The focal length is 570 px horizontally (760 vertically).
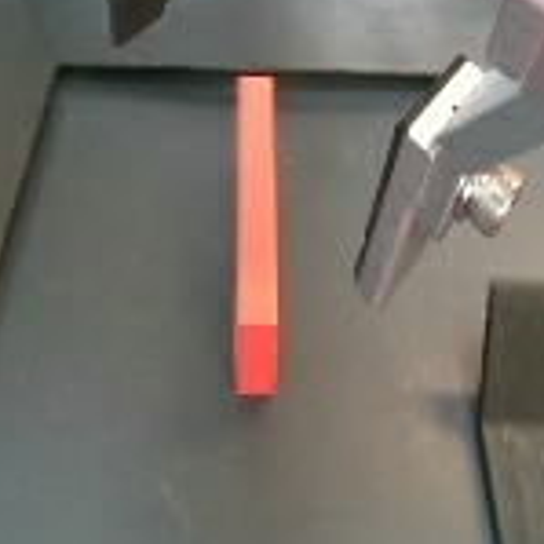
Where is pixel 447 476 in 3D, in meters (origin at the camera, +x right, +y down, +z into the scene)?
(0.064, 0.057, 0.222)

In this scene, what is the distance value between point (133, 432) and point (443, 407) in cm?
12.3

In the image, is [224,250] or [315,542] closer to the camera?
[315,542]

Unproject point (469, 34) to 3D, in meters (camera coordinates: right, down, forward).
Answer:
(0.103, -0.094, 0.308)

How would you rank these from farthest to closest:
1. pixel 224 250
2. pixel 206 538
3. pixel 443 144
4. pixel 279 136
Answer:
pixel 279 136 > pixel 224 250 > pixel 206 538 > pixel 443 144

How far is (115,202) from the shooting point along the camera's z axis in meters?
0.275

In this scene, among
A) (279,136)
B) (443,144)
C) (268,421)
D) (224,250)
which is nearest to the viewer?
(443,144)

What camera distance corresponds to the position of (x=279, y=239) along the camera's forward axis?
0.269 m

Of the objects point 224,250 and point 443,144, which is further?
point 224,250

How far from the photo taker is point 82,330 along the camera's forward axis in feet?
0.793

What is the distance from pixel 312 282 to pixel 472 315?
0.225 ft

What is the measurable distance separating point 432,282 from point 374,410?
5.7 cm

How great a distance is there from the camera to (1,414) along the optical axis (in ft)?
0.729

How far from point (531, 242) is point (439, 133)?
0.618 ft

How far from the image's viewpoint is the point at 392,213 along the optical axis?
12.1 centimetres

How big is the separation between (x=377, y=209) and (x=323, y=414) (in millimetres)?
118

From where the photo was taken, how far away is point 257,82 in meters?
0.259

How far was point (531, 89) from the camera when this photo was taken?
97 millimetres

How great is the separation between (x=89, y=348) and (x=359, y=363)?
0.113 m

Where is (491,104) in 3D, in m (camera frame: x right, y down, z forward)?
(0.037, -0.022, 0.101)

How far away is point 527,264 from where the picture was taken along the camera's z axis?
0.883ft

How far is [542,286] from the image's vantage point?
0.716ft

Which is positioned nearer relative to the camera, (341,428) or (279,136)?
(341,428)
